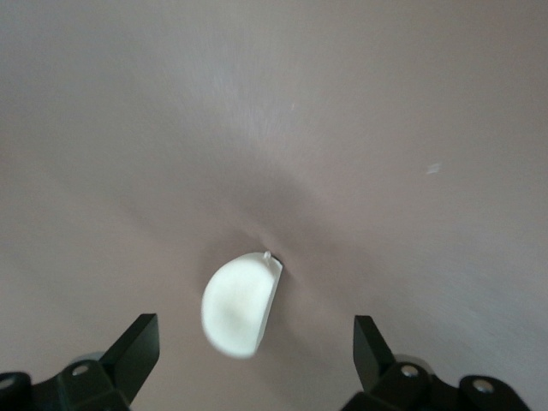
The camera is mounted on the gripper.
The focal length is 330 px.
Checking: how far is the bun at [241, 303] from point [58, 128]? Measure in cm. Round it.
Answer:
Approximately 20 cm.
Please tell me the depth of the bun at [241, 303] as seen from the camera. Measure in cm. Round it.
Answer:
Approximately 21 cm.
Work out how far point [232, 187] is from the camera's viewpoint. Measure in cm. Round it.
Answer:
Approximately 24 cm.
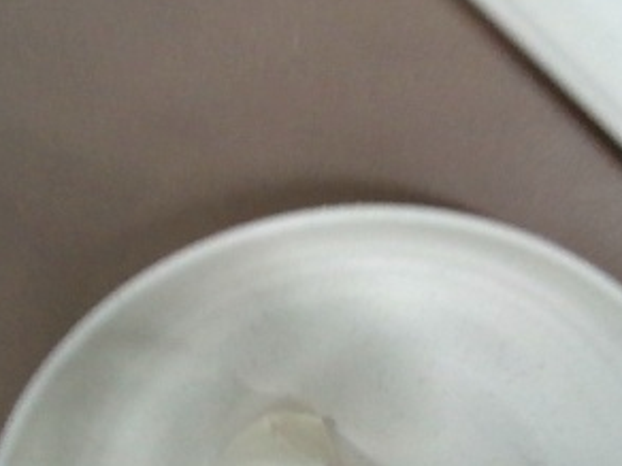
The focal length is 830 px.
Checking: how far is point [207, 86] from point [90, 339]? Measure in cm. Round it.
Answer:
Approximately 7 cm.
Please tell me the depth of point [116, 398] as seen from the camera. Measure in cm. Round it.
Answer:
Approximately 22 cm.
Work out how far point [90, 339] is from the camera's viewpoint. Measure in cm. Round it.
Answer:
Approximately 21 cm.
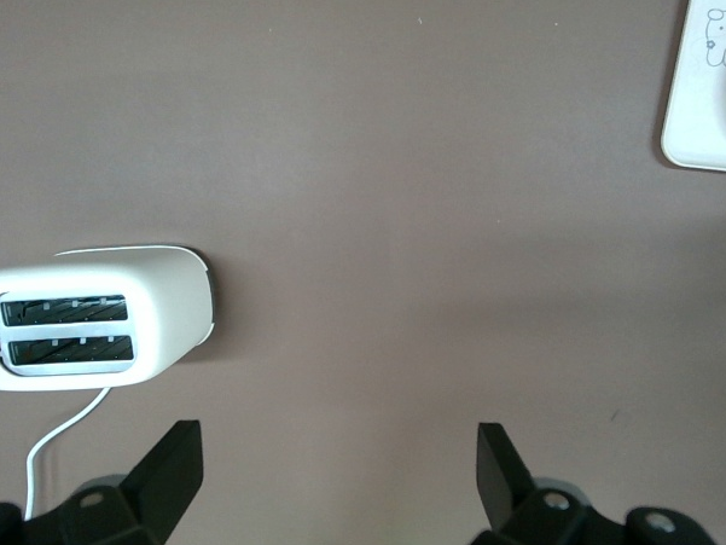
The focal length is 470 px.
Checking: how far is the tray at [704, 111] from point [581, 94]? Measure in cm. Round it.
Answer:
Approximately 15 cm.
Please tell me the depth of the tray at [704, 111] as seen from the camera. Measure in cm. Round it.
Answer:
Approximately 56 cm.
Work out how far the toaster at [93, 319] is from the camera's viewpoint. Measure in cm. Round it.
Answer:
Approximately 49 cm.
